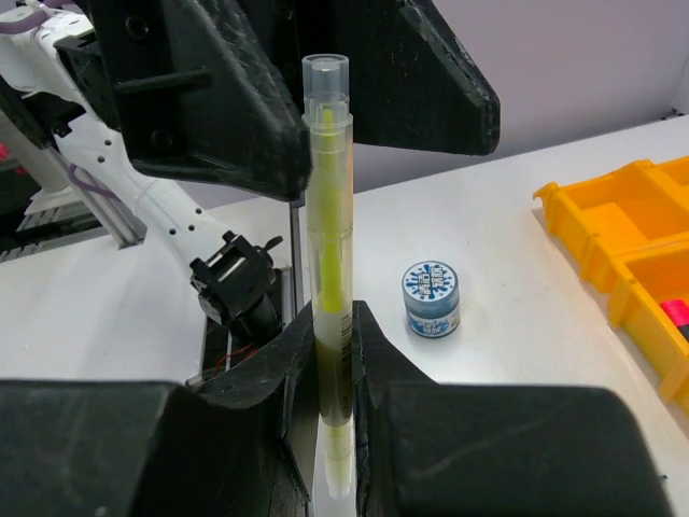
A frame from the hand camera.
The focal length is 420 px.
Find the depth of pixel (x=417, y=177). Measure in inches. Depth: 30 in.
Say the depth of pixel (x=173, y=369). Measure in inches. About 22 in from the camera.
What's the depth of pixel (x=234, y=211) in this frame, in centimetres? Roughly 76 cm from the viewpoint.
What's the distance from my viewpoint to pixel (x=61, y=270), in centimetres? Roughly 75 cm.
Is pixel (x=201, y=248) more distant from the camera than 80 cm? No.
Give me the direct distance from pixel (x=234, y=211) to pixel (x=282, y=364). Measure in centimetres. 71 cm
